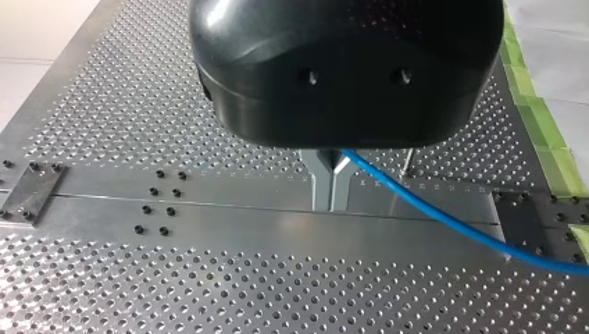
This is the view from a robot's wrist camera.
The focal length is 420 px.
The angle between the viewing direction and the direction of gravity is 42°.
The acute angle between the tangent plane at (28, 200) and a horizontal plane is 2°.
